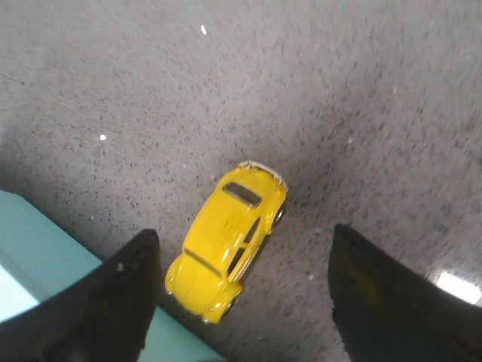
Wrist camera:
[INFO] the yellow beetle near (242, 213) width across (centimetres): 4.8
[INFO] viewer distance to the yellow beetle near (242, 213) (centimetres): 22.9
